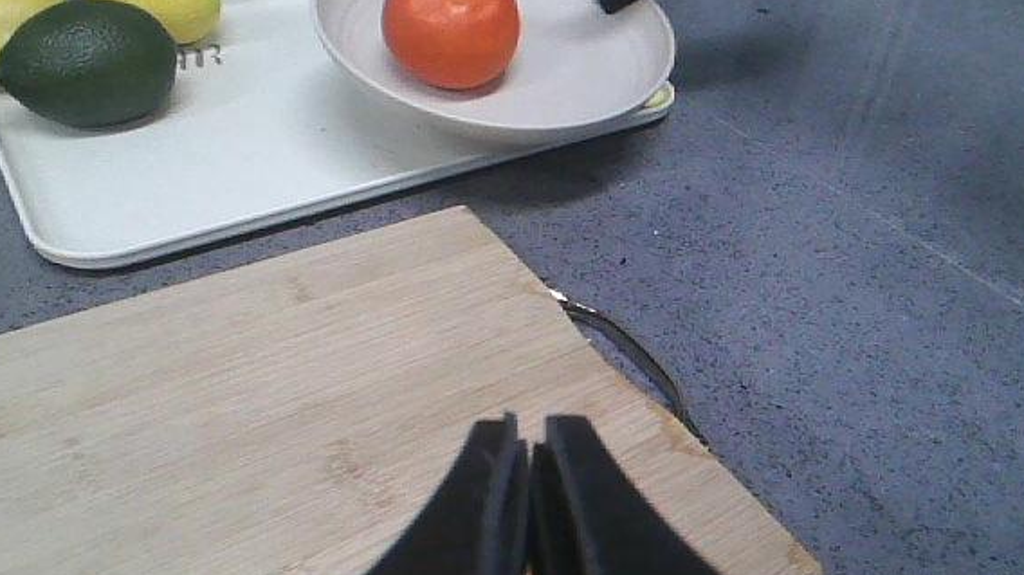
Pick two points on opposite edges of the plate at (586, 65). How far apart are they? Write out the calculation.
Physical span ≈ 19.5 cm
Edges: (312, 3), (671, 63)
Apparent span = sqrt((671 - 312)^2 + (63 - 3)^2) = 364 px
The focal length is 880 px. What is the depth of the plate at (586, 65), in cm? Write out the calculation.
Distance from the camera = focal length * physical span / apparent span = 880 * 19.5 / 364 = 47.1 cm
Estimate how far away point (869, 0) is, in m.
0.77
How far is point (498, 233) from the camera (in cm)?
45.3
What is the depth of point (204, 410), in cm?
32.3
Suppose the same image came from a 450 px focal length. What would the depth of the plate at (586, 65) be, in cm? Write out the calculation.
Distance from the camera = focal length * physical span / apparent span = 450 * 19.5 / 364 = 24.1 cm
